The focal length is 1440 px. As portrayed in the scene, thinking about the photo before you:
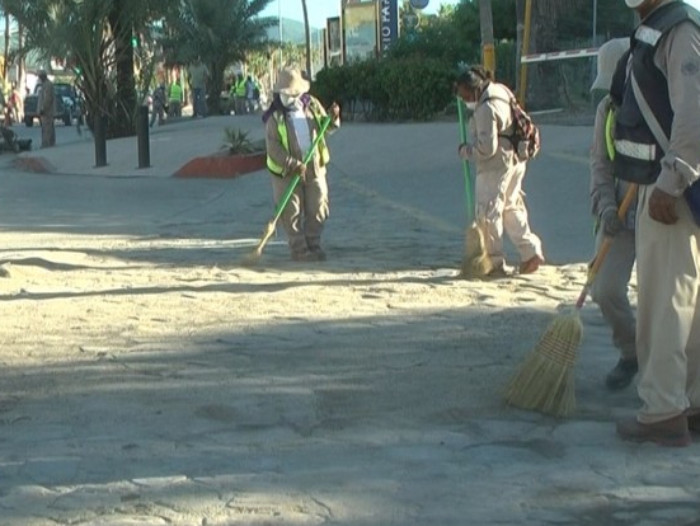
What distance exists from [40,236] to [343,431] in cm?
876

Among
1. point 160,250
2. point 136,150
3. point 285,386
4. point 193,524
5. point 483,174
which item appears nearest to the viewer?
point 193,524

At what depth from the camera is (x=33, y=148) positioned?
32.3 m

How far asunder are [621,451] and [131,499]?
6.42 feet

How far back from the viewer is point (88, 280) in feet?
35.5

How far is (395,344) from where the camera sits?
26.4 feet

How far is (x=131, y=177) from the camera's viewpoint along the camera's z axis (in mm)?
22727

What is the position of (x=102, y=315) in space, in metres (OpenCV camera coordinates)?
(-1.55, 0.33, 9.10)

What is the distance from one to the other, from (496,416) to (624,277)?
0.91m

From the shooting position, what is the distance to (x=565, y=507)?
5.08 m

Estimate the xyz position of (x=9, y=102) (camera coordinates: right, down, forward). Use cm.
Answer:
(-919, -434, 3909)

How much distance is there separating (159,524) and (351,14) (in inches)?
1238

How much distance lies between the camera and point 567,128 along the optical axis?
21.5 m

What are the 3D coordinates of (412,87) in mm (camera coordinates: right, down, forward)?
(1118, -3160, 25908)

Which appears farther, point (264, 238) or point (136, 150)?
point (136, 150)

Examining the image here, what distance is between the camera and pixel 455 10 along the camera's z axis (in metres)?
55.0

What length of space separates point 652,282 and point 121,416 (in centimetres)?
244

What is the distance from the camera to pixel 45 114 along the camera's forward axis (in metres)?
30.9

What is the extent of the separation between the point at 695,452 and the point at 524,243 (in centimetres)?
495

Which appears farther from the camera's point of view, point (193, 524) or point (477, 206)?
point (477, 206)

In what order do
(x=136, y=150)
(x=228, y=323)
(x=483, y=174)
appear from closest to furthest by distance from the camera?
(x=228, y=323), (x=483, y=174), (x=136, y=150)

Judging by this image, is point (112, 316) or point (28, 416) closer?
point (28, 416)

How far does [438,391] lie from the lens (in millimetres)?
6892
